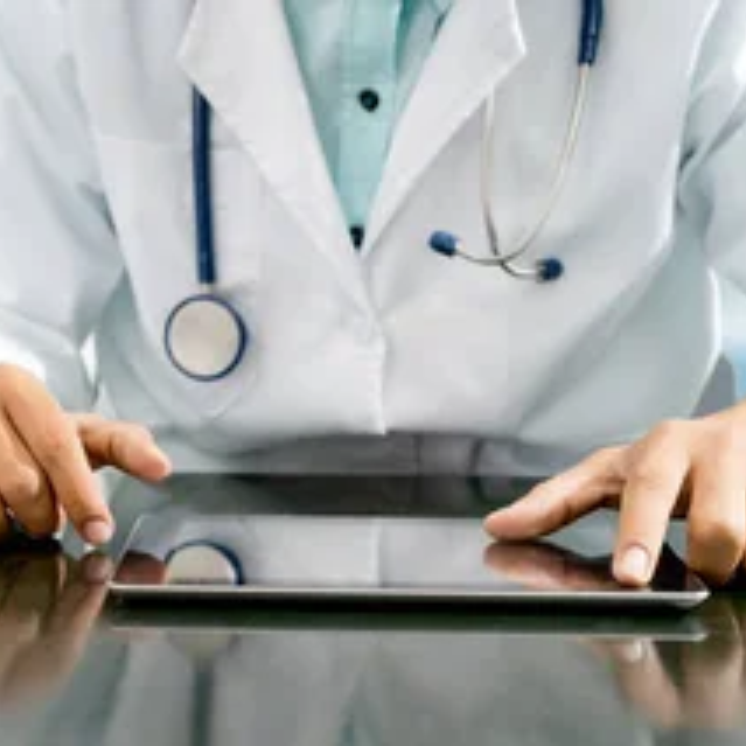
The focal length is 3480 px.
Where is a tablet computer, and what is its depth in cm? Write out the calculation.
Pixel: (373, 548)
Edge pixels: (127, 534), (702, 583)
Size in the image = sqrt((702 - 127)^2 + (583 - 534)^2) = 577 px
Real size: about 24.0 cm
Depth = focal length * real size / size in the image = 3480 * 24.0 / 577 = 144.7 cm
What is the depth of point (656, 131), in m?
1.923
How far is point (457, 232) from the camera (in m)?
1.949
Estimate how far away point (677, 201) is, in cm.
201.5
